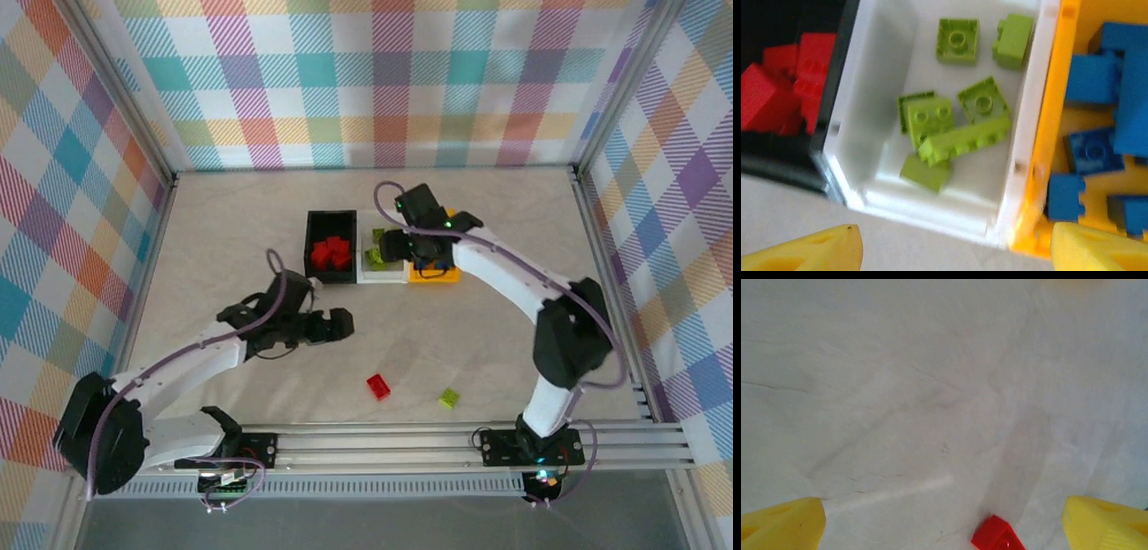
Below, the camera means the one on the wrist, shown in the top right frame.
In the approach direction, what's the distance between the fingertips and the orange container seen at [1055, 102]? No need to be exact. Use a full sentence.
Depth-wise, along the approach, the orange container seen at [1055, 102] lies in front of the fingers by 73 millimetres.
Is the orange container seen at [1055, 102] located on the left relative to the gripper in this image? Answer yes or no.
No.
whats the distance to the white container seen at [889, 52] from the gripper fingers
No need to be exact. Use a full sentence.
Distance from the claw tips to the white container seen at [889, 52] is estimated at 157 millimetres.
